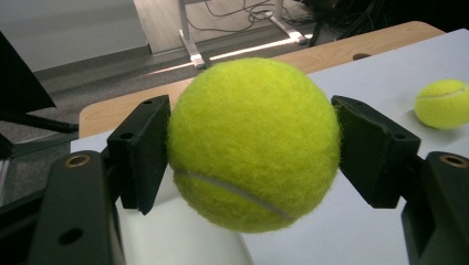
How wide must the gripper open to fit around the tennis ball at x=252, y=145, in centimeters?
7 centimeters
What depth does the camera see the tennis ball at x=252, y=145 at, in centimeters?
8 centimeters
